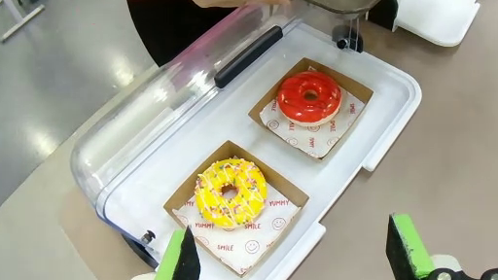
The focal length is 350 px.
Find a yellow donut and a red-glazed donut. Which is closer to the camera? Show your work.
Yellow donut: pixel (237, 174), depth ≈ 44.4 cm
Red-glazed donut: pixel (308, 96), depth ≈ 51.8 cm
Compare the depths: 44.4 < 51.8
Answer: yellow donut
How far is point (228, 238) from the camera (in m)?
0.42
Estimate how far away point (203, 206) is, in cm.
42.6
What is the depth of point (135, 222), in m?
0.44
